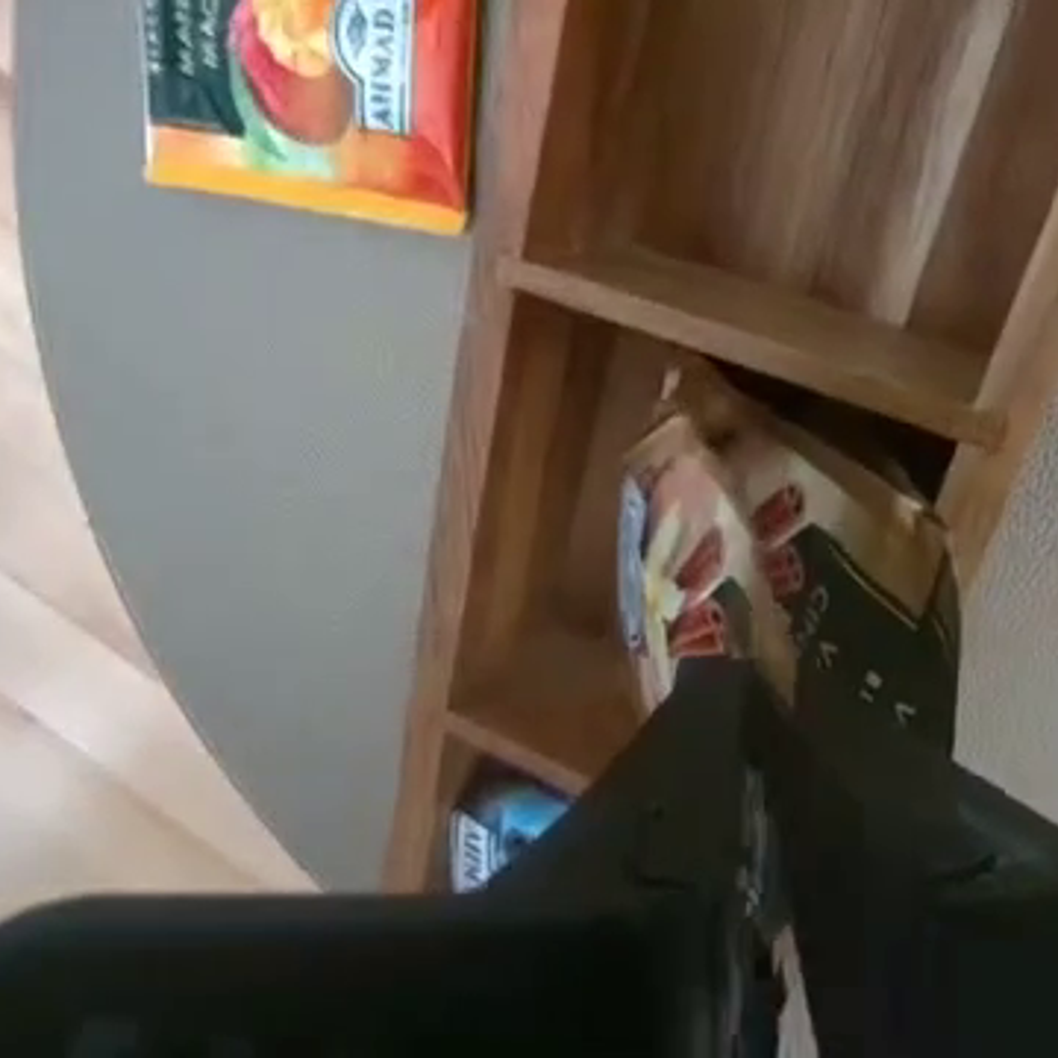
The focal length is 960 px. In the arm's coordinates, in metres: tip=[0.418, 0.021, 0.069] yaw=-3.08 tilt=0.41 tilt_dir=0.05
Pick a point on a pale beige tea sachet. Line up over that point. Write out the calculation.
Pale beige tea sachet: at (715, 542)
Going straight down, the gripper lands at: (889, 511)
Error right in the image ≈ -0.011 m
Error up in the image ≈ 0.012 m (measured in the arm's xy plane; from this camera angle, the point appears below the landing spot)
Image right, in the arm's axes = (cos(yaw), sin(yaw)) = (cos(-3.08), sin(-3.08)) = (-0.998, -0.062)
Image up, in the arm's axes = (-sin(yaw), cos(yaw)) = (0.062, -0.998)
Move = error right × image right + error up × image up = -0.011 × (-0.998, -0.062) + 0.012 × (0.062, -0.998) = (0.012, -0.011) m
Goal = tip + move = (0.418, 0.021) + (0.012, -0.011) = (0.430, 0.010) m
Distance to move = √(0.012² + (-0.011)²) = 0.016 m
Lined up already (within 0.02 m)? 0.016 < 0.02, so yes
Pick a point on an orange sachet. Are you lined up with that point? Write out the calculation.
Orange sachet: at (310, 104)
Going straight down, the gripper lands at: (889, 511)
Error right in the image ≈ -0.115 m
Error up in the image ≈ 0.069 m
Image right, in the arm's axes = (cos(yaw), sin(yaw)) = (cos(-3.08), sin(-3.08)) = (-0.998, -0.062)
Image up, in the arm's axes = (-sin(yaw), cos(yaw)) = (0.062, -0.998)
Move = error right × image right + error up × image up = -0.115 × (-0.998, -0.062) + 0.069 × (0.062, -0.998) = (0.119, -0.062) m
Goal = tip + move = (0.418, 0.021) + (0.119, -0.062) = (0.537, -0.041) m
Distance to move = √(0.119² + (-0.062)²) = 0.134 m
Lined up (within 0.02 m)? 0.134 ≥ 0.02, so no
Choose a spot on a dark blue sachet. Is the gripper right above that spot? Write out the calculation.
Dark blue sachet: at (506, 821)
Going straight down, the gripper lands at: (889, 511)
Error right in the image ≈ -0.054 m
Error up in the image ≈ -0.053 m
Image right, in the arm's axes = (cos(yaw), sin(yaw)) = (cos(-3.08), sin(-3.08)) = (-0.998, -0.062)
Image up, in the arm's axes = (-sin(yaw), cos(yaw)) = (0.062, -0.998)
Move = error right × image right + error up × image up = -0.054 × (-0.998, -0.062) + (-0.053) × (0.062, -0.998) = (0.051, 0.056) m
Goal = tip + move = (0.418, 0.021) + (0.051, 0.056) = (0.469, 0.077) m
Distance to move = √(0.051² + 0.056²) = 0.076 m
Lined up (within 0.02 m)? 0.076 ≥ 0.02, so no
